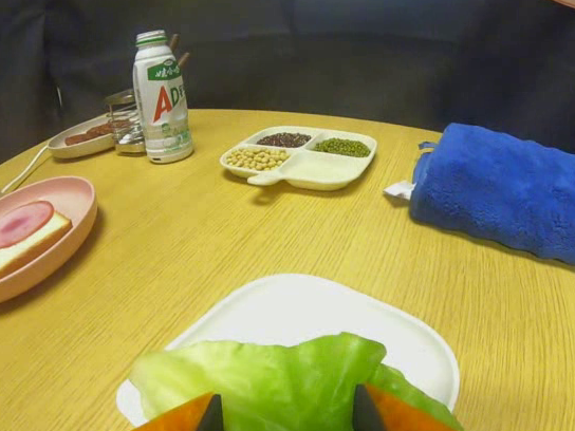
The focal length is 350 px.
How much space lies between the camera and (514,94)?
51.3 centimetres

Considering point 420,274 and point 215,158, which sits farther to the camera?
point 215,158

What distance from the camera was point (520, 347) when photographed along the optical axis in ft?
0.563

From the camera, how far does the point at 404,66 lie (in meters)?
0.571

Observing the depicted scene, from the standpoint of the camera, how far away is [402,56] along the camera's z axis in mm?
562

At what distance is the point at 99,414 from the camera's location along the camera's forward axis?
14.3 cm

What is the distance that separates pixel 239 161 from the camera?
1.258 feet

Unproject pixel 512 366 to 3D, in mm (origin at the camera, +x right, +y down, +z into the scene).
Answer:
(139, 100, 160)

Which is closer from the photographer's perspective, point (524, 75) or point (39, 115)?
point (524, 75)

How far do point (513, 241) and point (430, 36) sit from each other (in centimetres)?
49.2

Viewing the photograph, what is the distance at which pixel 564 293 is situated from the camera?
0.685ft

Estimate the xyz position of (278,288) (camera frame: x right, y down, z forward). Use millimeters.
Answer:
(-6, 55, 221)

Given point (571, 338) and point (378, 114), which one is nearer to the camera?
point (571, 338)

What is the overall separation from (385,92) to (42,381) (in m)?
0.693

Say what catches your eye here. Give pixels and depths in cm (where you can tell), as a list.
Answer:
- white bottle (162, 99): 38.1 cm
- small dish (81, 136)
- round pink ham slice (19, 223): 27.3 cm
- white tray (325, 315): 19.9 cm

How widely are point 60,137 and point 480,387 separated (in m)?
0.741

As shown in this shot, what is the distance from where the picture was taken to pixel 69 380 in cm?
16.1

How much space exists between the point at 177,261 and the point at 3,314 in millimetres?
168
